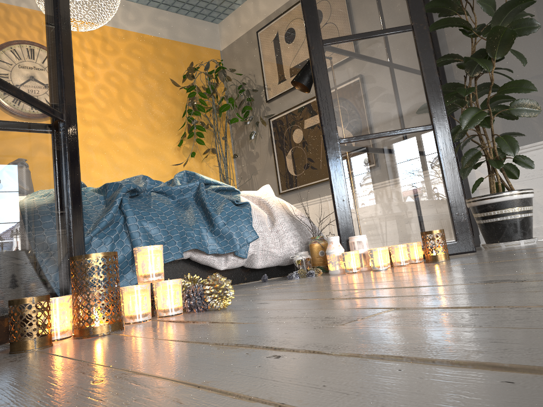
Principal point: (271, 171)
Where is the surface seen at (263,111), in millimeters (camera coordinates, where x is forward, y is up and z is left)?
(5021, 641, 82)

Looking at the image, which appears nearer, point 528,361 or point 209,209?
point 528,361

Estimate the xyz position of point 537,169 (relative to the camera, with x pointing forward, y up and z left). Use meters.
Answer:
(2.95, 0.01, -1.67)

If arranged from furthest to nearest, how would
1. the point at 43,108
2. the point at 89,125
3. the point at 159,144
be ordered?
1. the point at 159,144
2. the point at 89,125
3. the point at 43,108

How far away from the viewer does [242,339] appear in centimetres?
75

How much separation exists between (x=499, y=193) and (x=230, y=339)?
86.2 inches

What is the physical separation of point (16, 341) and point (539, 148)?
299cm

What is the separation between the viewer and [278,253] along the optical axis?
8.12 ft

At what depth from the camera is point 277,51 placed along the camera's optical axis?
482cm

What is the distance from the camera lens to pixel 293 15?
4.65 meters

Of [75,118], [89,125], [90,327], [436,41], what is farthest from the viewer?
[89,125]

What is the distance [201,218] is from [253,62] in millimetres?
3152

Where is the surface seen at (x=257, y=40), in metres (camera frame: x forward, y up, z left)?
(5.06, 1.41, 0.15)

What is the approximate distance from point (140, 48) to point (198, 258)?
10.9 feet

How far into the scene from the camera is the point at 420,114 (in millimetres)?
2417

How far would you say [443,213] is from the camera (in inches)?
91.5

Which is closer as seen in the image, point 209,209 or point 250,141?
point 209,209

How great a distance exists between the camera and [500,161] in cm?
262

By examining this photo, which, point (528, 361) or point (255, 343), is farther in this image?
point (255, 343)

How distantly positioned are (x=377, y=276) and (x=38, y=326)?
114 centimetres

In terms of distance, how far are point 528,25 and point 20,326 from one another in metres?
2.67

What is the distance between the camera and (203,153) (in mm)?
5149

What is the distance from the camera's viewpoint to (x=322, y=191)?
14.3ft
